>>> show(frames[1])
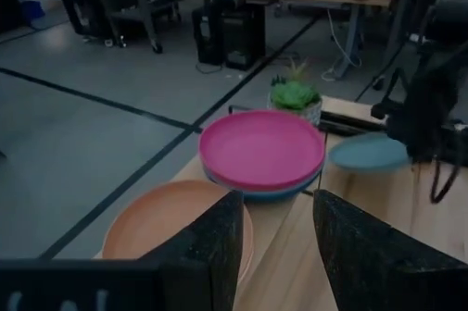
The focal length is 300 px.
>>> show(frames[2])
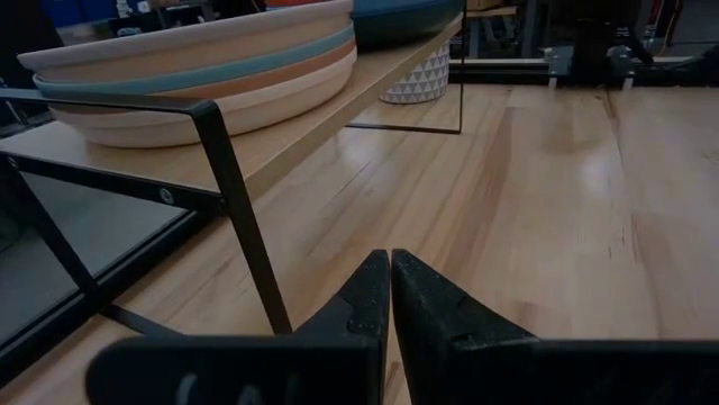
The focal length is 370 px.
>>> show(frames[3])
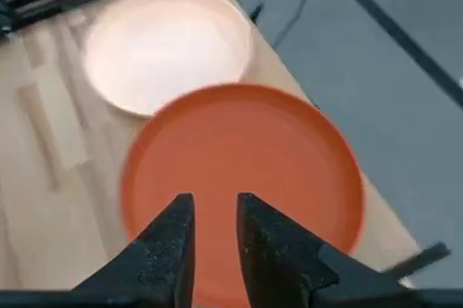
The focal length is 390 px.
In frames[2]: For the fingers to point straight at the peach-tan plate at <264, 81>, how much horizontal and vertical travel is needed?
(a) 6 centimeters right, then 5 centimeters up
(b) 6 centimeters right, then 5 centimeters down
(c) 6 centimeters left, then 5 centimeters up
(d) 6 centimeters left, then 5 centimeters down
c
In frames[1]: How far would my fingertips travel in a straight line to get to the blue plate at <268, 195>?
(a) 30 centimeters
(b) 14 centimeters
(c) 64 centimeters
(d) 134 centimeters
a
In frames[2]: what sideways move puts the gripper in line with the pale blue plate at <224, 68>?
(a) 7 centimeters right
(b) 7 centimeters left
b
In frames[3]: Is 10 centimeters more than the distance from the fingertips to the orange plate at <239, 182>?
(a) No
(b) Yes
a
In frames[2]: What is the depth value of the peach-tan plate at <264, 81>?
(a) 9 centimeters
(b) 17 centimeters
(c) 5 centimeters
b
